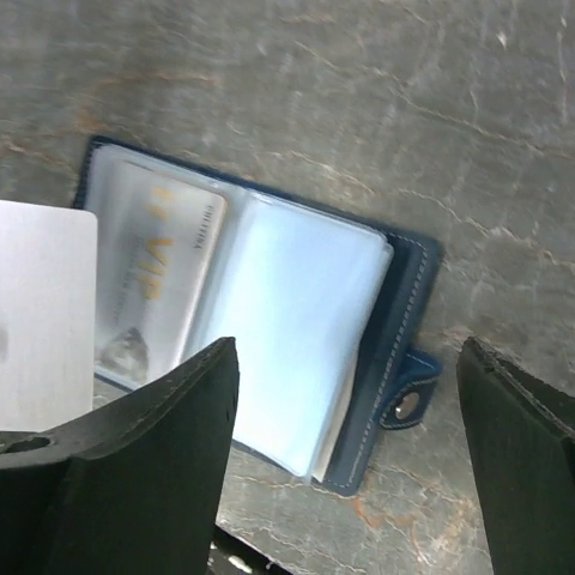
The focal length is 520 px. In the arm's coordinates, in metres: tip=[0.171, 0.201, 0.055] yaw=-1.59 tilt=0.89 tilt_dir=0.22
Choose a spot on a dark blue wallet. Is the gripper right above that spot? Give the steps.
Dark blue wallet: pixel (395, 370)
Spot straight below the gripper: (378, 332)
Gap right in the picture: about 0.005 m
Gap up in the picture: about -0.014 m
Picture right, in the arm's axes = (cos(yaw), sin(yaw)) = (cos(-1.59), sin(-1.59)) = (-0.019, -1.000)
Picture up, in the arm's axes = (-sin(yaw), cos(yaw)) = (1.000, -0.019)
Move = gap right * picture right + gap up * picture up = 0.005 * (-0.019, -1.000) + (-0.014) * (1.000, -0.019) = (-0.014, -0.005) m
Goal = tip + move = (0.171, 0.201) + (-0.014, -0.005) = (0.157, 0.196) m
Distance to move = sqrt((-0.014)^2 + (-0.005)^2) = 0.015 m
Lined up (within 0.02 m)? 0.015 < 0.02, so yes
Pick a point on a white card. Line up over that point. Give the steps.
White card: pixel (5, 254)
Spot straight below the gripper: (378, 332)
Gap right in the picture: about -0.110 m
Gap up in the picture: about 0.027 m
Picture right, in the arm's axes = (cos(yaw), sin(yaw)) = (cos(-1.59), sin(-1.59)) = (-0.019, -1.000)
Picture up, in the arm's axes = (-sin(yaw), cos(yaw)) = (1.000, -0.019)
Move = gap right * picture right + gap up * picture up = -0.110 * (-0.019, -1.000) + 0.027 * (1.000, -0.019) = (0.029, 0.109) m
Goal = tip + move = (0.171, 0.201) + (0.029, 0.109) = (0.200, 0.310) m
Distance to move = sqrt(0.029^2 + 0.109^2) = 0.113 m
Already lined up (within 0.02 m)? 0.113 >= 0.02, so no
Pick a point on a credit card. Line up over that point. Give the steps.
Credit card: pixel (159, 215)
Spot straight below the gripper: (378, 332)
Gap right in the picture: about -0.090 m
Gap up in the picture: about 0.044 m
Picture right, in the arm's axes = (cos(yaw), sin(yaw)) = (cos(-1.59), sin(-1.59)) = (-0.019, -1.000)
Picture up, in the arm's axes = (-sin(yaw), cos(yaw)) = (1.000, -0.019)
Move = gap right * picture right + gap up * picture up = -0.090 * (-0.019, -1.000) + 0.044 * (1.000, -0.019) = (0.046, 0.089) m
Goal = tip + move = (0.171, 0.201) + (0.046, 0.089) = (0.217, 0.290) m
Distance to move = sqrt(0.046^2 + 0.089^2) = 0.100 m
Already lined up (within 0.02 m)? 0.100 >= 0.02, so no
